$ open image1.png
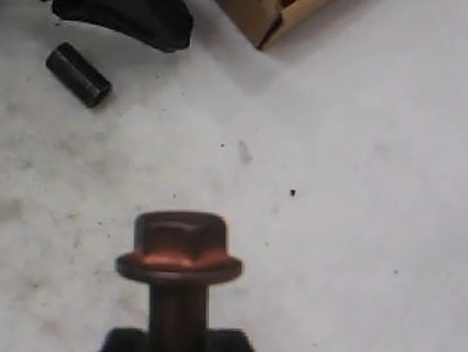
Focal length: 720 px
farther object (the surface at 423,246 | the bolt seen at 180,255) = surface at 423,246
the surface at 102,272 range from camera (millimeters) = 367
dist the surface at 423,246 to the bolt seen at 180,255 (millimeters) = 328
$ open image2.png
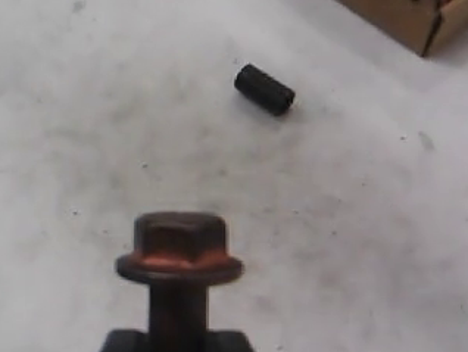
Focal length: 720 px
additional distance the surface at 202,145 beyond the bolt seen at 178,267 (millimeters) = 363
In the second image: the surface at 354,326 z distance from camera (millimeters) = 409
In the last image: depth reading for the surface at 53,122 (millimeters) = 476
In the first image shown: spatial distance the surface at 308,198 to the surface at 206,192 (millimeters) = 58
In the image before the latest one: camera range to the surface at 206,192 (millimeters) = 393
